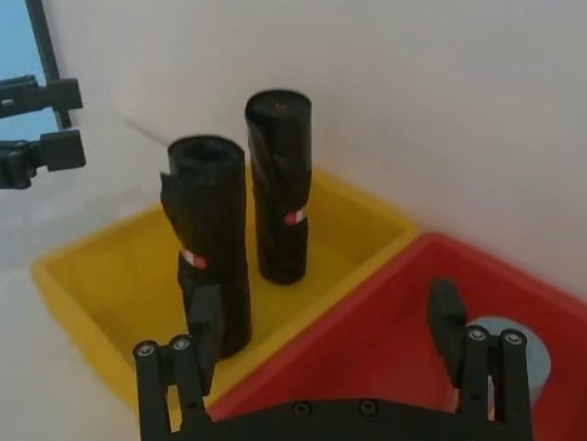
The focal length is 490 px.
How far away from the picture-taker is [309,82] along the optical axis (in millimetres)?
424

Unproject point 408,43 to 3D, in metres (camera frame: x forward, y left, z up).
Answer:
(0.343, -0.082, 0.127)

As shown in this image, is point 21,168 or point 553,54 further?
point 553,54

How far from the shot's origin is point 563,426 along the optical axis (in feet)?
1.055

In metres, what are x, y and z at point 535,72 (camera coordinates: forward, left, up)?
(0.294, -0.149, 0.092)

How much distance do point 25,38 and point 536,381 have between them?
934 mm

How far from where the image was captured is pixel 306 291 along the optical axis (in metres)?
0.421

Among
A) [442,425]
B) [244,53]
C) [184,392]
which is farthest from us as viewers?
[244,53]

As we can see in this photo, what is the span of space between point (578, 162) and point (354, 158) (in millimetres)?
178

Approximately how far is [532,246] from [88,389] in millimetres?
328

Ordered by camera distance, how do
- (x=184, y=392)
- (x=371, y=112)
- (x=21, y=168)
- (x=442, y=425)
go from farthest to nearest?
(x=371, y=112) > (x=21, y=168) > (x=184, y=392) > (x=442, y=425)

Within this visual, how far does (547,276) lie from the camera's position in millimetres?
349

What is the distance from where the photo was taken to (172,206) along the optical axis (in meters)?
0.287

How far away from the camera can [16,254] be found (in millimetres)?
457

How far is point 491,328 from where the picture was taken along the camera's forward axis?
0.284 metres

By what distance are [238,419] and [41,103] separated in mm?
246

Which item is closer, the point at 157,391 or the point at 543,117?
the point at 157,391

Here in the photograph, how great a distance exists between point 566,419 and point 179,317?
28.5 cm

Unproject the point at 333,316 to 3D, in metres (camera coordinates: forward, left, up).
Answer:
(0.315, -0.025, -0.060)

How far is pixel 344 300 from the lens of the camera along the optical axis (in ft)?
1.069

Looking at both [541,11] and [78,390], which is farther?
[78,390]

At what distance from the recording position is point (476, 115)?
0.334m

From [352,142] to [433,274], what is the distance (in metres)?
0.129
